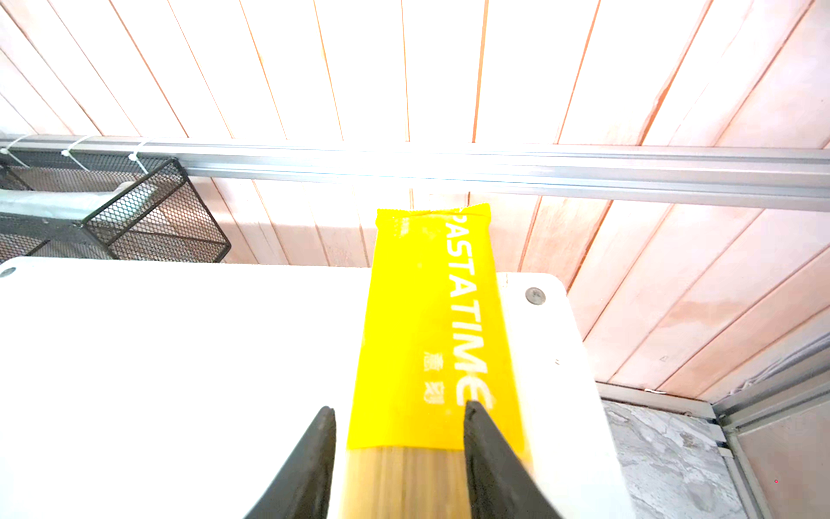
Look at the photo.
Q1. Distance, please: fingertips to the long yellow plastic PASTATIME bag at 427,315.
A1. 2.7 inches

